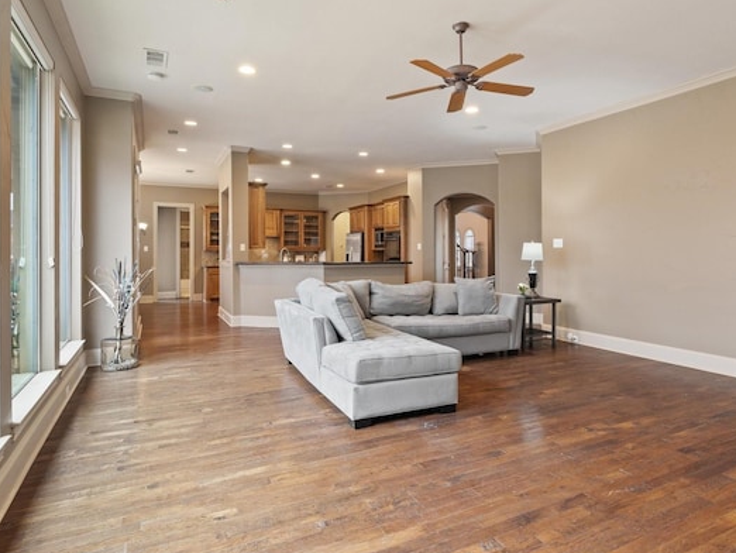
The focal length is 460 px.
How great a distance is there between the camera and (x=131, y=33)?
3.66 metres

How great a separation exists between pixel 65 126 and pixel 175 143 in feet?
9.04

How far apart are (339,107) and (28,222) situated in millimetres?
3344

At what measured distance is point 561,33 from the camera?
347cm

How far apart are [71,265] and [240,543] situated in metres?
3.68

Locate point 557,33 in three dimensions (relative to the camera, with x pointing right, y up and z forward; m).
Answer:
(1.49, 1.91, 3.47)

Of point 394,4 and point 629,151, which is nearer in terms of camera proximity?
point 394,4

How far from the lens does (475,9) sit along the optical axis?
124 inches

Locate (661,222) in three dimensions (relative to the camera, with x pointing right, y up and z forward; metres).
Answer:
(3.17, 0.59, 4.77)

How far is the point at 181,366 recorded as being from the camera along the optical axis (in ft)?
16.3

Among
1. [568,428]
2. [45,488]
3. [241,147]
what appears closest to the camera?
[45,488]

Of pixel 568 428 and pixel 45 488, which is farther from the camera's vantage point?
pixel 568 428

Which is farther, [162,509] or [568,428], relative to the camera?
[568,428]

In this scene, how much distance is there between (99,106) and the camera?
16.4 ft

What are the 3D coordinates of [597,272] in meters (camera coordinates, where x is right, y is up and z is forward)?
(2.84, 0.05, 5.56)

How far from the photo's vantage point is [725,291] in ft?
13.9

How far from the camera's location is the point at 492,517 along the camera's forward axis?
6.80 feet

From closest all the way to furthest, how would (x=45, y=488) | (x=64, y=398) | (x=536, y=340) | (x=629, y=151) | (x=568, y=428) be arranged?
1. (x=45, y=488)
2. (x=568, y=428)
3. (x=64, y=398)
4. (x=629, y=151)
5. (x=536, y=340)

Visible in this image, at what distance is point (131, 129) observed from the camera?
16.7 ft

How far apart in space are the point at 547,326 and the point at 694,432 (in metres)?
3.69

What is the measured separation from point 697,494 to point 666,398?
1.64m

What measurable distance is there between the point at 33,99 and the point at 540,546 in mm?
4202

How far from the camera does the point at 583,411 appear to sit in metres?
3.39
